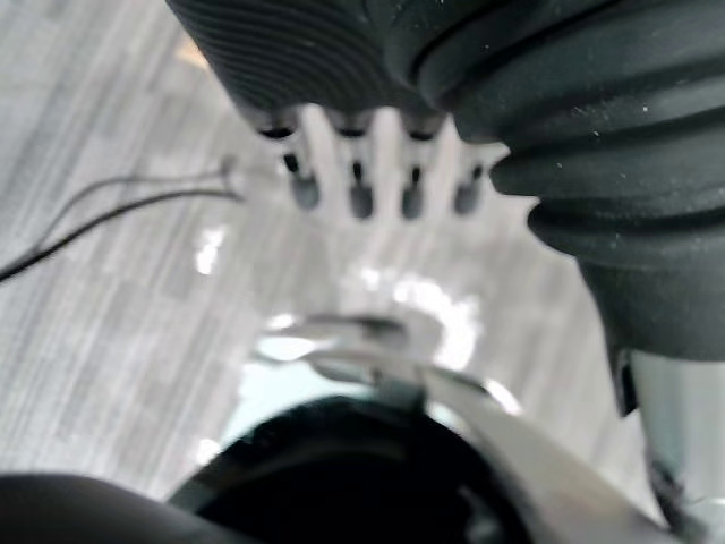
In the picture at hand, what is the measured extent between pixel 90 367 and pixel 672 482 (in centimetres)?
76.8

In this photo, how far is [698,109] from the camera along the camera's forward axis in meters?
0.043

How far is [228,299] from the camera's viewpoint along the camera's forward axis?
0.604 metres

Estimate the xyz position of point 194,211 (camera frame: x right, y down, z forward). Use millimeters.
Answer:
(-313, -125, 604)

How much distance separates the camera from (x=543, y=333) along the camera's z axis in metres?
0.617

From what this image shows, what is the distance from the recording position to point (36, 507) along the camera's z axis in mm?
33

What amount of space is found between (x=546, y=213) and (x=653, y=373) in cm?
3.6

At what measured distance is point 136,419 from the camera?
0.599 m

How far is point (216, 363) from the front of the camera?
604 mm

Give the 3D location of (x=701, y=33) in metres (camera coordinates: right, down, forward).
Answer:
(0.038, -0.029, 0.039)

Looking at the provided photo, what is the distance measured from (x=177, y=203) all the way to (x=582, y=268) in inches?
26.50

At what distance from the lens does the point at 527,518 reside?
3.99 inches

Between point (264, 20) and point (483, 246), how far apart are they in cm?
58.7

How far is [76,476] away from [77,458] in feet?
2.573

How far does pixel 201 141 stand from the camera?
60.6 cm

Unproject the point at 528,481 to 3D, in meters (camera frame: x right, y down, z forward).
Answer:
(0.048, 0.061, 0.107)

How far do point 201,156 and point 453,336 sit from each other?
54.5cm

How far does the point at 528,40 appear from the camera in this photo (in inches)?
1.93
